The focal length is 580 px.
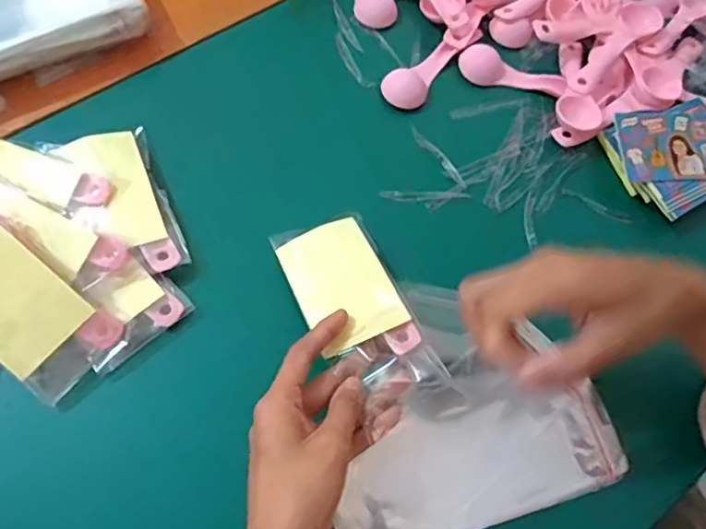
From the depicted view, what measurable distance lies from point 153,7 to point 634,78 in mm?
390

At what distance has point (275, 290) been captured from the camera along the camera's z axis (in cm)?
38.8

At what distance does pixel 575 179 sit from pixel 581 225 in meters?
0.04

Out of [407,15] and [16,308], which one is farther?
[407,15]

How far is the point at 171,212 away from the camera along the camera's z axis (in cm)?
40.4

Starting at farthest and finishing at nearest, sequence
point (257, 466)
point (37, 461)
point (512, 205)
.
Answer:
point (512, 205)
point (37, 461)
point (257, 466)

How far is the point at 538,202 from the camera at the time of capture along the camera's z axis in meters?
0.44

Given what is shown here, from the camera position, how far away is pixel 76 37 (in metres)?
0.43

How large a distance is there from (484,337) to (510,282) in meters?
0.03

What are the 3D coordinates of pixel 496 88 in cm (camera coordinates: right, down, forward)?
(11.9, -14.5, 48.3)

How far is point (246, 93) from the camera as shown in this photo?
0.49 m

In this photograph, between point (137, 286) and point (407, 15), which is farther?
point (407, 15)

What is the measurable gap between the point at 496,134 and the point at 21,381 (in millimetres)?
378

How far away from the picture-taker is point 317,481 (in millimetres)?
279

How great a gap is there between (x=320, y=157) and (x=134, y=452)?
0.27 meters

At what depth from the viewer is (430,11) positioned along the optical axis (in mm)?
489

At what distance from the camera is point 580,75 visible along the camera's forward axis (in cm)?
47.4

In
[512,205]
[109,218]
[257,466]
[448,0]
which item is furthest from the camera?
[448,0]

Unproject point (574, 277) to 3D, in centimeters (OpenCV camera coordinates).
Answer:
(10.2, 0.6, 26.3)

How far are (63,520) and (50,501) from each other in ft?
0.04

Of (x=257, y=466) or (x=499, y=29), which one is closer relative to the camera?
(x=257, y=466)

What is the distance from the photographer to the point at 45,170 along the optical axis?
1.279 ft

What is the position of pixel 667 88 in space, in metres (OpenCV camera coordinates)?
(0.252, -0.140, 0.460)
